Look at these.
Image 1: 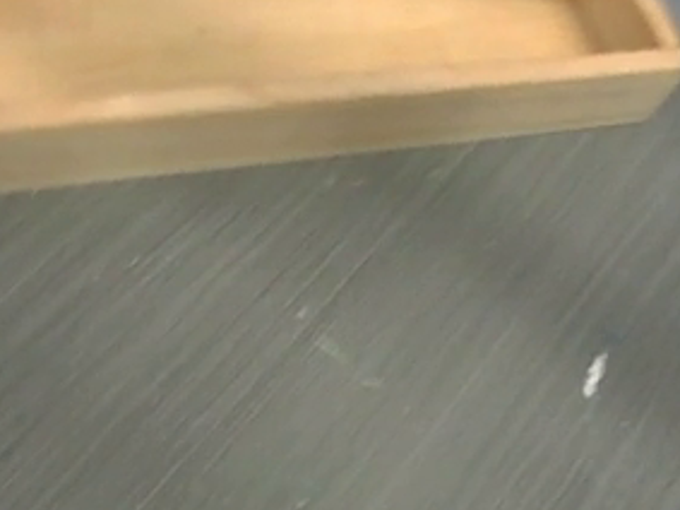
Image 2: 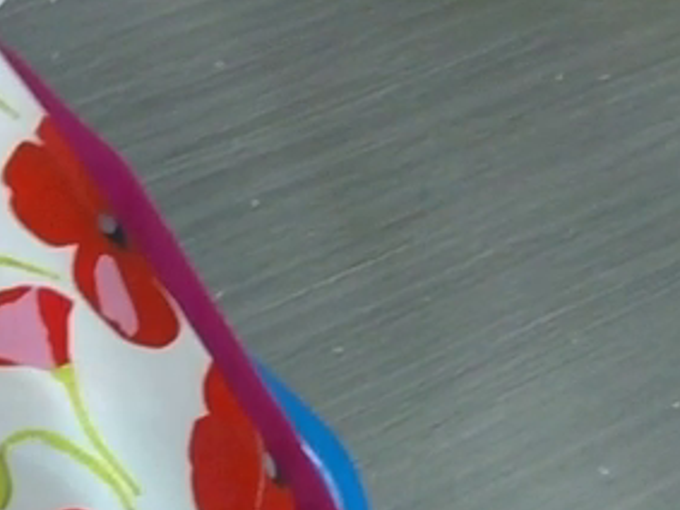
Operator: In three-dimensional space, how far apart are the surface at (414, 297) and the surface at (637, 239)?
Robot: 0.100 meters
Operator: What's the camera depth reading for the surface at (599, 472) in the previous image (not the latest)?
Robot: 0.513 meters
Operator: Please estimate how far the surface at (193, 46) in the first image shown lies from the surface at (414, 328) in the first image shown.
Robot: 0.170 meters
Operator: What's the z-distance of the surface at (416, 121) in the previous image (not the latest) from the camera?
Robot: 0.511 meters
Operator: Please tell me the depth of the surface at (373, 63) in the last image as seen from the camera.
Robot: 0.439 meters
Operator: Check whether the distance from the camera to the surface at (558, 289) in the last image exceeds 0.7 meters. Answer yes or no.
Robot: no
